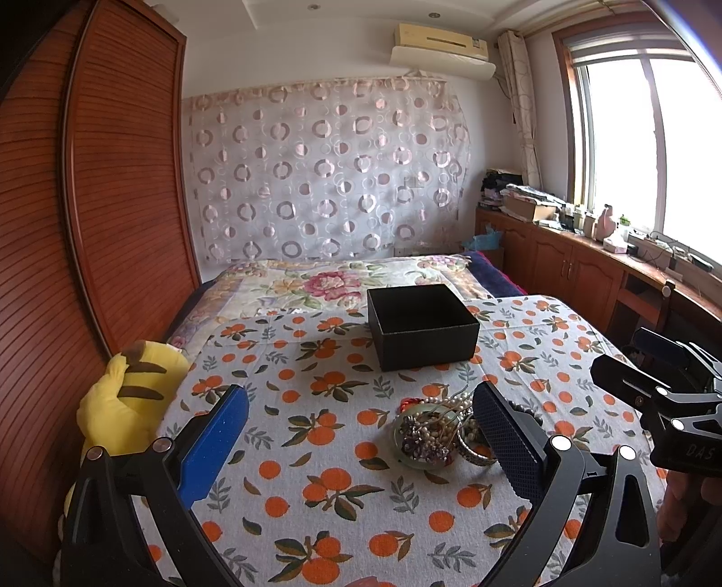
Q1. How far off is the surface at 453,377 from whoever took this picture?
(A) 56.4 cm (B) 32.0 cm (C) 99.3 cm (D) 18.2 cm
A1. B

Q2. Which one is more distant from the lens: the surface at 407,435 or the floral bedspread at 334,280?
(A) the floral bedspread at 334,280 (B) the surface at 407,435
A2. A

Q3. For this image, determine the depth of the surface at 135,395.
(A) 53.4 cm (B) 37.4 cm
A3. B

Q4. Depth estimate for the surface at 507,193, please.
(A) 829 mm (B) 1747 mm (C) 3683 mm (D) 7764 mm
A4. B

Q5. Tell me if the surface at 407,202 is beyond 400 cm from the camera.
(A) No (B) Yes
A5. A

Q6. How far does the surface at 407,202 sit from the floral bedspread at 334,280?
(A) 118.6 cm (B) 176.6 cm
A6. A

